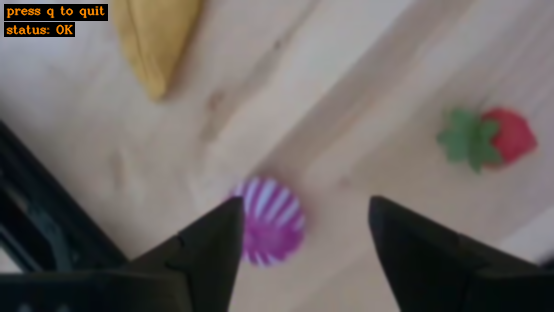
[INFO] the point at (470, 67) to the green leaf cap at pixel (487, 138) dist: 4.5 centimetres
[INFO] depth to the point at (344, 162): 19.3 centimetres
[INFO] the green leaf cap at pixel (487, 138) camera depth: 14.8 centimetres
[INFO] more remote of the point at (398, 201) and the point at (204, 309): the point at (398, 201)
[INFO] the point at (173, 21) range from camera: 19.3 centimetres
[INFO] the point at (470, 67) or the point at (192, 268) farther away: the point at (470, 67)
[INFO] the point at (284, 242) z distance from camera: 17.5 centimetres
